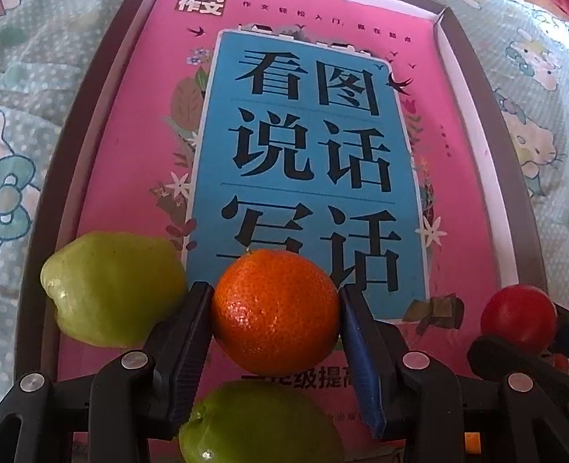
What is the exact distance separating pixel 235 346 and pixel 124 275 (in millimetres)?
39

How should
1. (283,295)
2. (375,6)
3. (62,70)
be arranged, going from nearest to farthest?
(283,295)
(62,70)
(375,6)

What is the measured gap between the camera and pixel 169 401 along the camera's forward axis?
72mm

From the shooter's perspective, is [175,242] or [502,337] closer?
[502,337]

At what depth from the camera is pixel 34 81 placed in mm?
147

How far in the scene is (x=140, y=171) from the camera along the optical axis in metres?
0.15

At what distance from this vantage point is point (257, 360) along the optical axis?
102mm

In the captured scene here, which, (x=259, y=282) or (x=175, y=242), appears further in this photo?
(x=175, y=242)

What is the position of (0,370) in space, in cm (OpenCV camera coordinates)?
(-11.5, 6.0, 10.3)

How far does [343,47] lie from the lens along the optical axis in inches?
8.21

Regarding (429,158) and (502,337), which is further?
(429,158)

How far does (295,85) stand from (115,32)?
10.3 cm

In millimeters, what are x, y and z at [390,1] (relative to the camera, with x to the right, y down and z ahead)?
(83, -173, 222)

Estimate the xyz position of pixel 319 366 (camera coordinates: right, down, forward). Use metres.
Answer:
(0.014, 0.055, 0.139)

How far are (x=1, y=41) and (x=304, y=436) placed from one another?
0.27 metres

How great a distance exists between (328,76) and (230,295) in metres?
0.15

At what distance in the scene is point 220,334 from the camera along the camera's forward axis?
0.344 ft

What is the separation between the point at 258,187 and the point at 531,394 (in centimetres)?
13.2

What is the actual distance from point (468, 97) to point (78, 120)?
231 mm

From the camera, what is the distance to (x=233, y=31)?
0.19 meters

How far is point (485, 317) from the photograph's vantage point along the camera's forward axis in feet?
0.39

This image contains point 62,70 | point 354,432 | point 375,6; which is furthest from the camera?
point 375,6

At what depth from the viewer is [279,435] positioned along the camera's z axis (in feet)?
0.30
